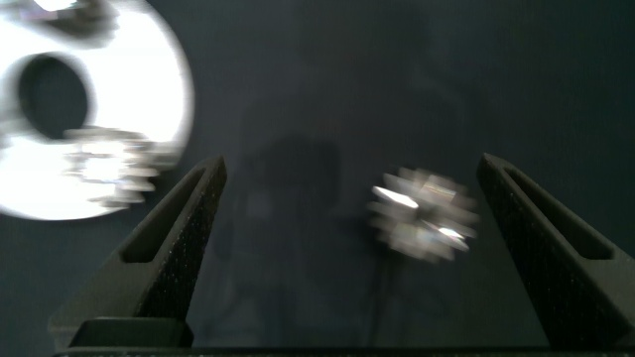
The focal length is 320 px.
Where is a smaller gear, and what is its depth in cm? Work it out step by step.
Location: (111, 159)
Edges: (70, 168), (152, 166)
Apparent size = √((152 − 70)² + (168 − 166)²) = 82 px
True size ≈ 4.5 cm
Distance from the camera = focal length × true size / apparent size = 320 × 4.5 / 82 = 17.6 cm
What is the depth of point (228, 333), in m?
0.204
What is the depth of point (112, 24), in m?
0.176
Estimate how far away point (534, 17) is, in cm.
19.8
